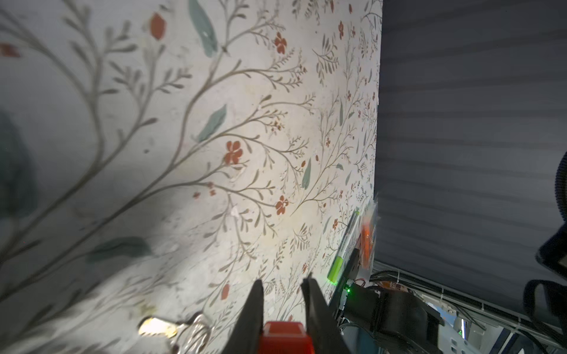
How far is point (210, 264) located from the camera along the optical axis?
0.130 meters

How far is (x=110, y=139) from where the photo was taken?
8.0 cm

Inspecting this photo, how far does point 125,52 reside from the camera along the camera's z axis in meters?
0.081

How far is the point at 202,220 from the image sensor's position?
121 millimetres

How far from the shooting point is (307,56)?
188 millimetres

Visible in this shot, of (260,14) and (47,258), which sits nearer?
(47,258)

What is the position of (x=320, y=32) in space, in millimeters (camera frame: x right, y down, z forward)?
(37, -137, 201)

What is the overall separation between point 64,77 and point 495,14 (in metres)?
0.558

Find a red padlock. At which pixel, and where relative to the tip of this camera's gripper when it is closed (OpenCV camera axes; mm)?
(283, 335), offset (1, -3, -30)

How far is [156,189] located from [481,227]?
26.49 inches

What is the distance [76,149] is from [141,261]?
0.054 m

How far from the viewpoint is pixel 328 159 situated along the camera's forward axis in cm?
26.3

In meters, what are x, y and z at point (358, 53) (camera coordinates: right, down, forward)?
(0.112, -0.173, 0.297)

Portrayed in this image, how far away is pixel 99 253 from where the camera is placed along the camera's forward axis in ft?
0.272

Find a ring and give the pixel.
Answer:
(196, 331)

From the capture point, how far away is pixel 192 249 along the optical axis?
11.8cm

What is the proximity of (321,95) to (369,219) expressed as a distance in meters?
0.338

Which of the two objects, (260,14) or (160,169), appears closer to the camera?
(160,169)

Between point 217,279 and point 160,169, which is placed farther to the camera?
point 217,279
